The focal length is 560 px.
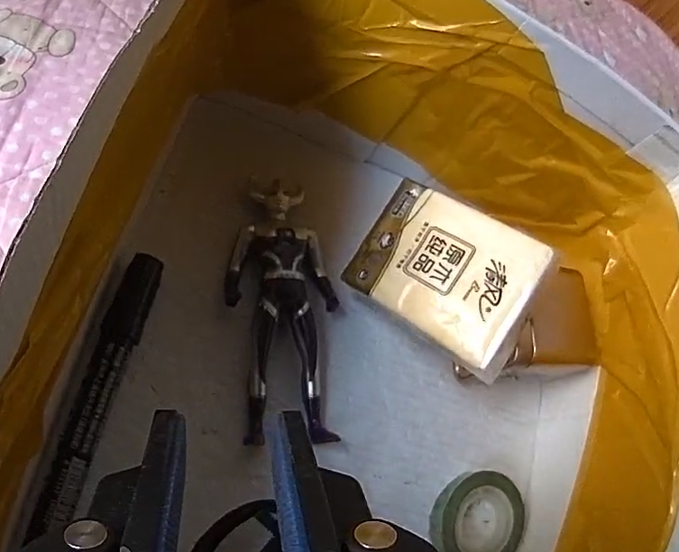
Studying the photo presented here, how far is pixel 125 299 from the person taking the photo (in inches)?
7.66

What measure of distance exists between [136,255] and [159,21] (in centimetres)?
10.2

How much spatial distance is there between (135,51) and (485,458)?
0.727ft

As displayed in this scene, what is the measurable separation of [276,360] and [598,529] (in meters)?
0.16

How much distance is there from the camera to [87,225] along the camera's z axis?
0.448ft

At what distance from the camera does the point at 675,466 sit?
6.99 inches

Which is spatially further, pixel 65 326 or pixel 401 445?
pixel 401 445

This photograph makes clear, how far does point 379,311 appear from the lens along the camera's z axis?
24.8cm

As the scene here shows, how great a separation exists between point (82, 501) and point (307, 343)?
0.10 meters

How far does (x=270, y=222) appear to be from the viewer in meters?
0.23

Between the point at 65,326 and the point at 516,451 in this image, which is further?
the point at 516,451

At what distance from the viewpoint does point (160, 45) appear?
5.43 inches

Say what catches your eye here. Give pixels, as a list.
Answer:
- white container (86, 156)

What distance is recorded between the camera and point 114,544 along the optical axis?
7.0 centimetres

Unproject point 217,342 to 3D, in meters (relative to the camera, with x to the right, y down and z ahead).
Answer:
(-0.047, 0.026, 0.213)

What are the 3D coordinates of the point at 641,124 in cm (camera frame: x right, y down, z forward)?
(13.2, -6.3, 20.7)

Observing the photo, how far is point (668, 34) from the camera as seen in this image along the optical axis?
55.1 cm

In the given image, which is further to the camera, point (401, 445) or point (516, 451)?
point (516, 451)
